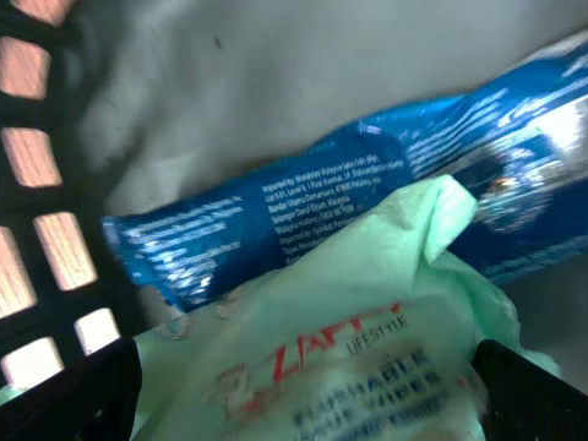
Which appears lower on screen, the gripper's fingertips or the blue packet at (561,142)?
the gripper's fingertips

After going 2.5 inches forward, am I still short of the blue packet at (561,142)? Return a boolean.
false

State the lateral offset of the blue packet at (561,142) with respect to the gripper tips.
right by 2.7 inches

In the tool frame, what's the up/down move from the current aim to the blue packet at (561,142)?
up by 1.8 inches

